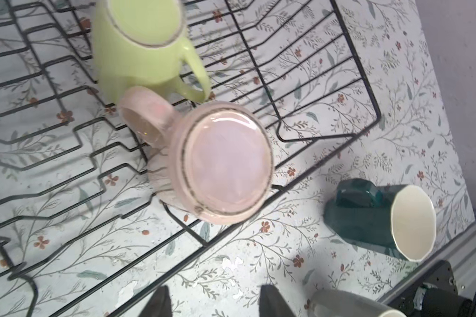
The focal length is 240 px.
> is the pink mug over 30 millimetres off the gripper axis? Return a boolean.
false
> Would moving right or moving left take the gripper toward the yellow-green mug at column 142, row 46?
left
> Picture-wise, does getting the pink mug at column 211, row 165 to the yellow-green mug at column 142, row 46 require moving it down or up?
up
> Does forward motion of 200 millimetres put the gripper's fingertips on the far side of the point level with the pink mug at column 211, row 165? Return a boolean.
true
> Would going 60 millimetres forward take the gripper's fingertips beyond the yellow-green mug at column 142, row 46? Return a boolean.
false
